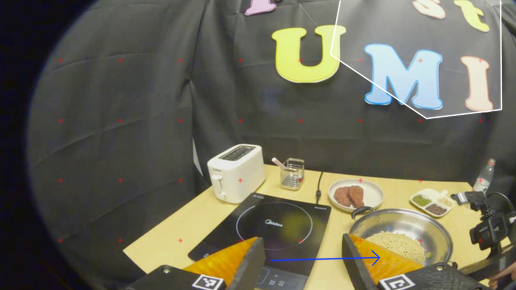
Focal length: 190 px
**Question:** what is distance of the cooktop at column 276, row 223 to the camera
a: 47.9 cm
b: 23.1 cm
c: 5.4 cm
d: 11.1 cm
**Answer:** a

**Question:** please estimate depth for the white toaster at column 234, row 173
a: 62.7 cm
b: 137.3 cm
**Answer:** a

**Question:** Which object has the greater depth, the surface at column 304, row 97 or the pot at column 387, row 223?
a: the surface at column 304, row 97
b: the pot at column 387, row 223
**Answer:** a

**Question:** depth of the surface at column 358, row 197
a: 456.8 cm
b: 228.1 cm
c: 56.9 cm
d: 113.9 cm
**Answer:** c

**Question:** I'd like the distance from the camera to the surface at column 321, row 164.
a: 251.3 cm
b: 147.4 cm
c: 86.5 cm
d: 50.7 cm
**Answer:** c

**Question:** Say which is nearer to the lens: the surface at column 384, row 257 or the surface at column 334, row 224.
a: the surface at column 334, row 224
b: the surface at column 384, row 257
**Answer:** b

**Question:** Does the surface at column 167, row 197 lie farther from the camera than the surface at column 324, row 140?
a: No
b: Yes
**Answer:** b

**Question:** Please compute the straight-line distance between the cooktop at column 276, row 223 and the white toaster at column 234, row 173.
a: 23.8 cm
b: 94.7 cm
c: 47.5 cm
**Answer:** a

